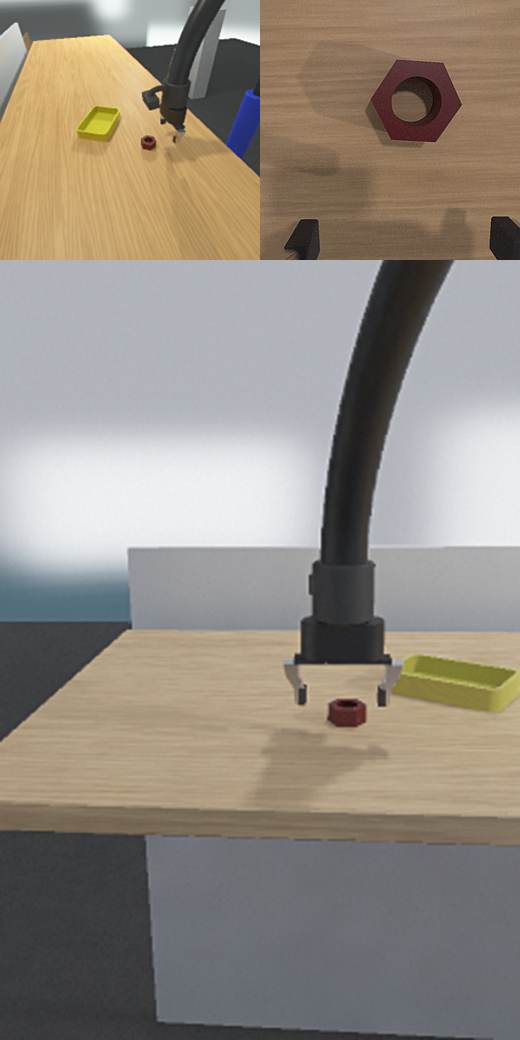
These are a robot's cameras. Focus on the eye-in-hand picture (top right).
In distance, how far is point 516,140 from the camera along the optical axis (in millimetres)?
149

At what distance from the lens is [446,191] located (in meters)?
0.152

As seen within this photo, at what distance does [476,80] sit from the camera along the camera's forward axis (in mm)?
143

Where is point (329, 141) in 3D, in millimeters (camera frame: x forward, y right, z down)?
(144, -35, 6)

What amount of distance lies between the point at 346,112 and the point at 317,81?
0.076ft

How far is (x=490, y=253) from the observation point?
16.0cm

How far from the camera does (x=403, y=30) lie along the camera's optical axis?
0.137 meters

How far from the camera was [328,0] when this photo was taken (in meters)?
0.133

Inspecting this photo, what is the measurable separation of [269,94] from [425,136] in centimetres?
8.9

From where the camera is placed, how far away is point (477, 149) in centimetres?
14.9

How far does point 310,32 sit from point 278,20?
0.058ft

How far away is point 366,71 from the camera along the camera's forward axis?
139 millimetres

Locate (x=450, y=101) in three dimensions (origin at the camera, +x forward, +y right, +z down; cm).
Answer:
(12.3, 2.9, -1.4)

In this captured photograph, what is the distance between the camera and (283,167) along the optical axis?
145mm

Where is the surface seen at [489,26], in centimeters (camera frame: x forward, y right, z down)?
(13.9, 5.4, -5.6)
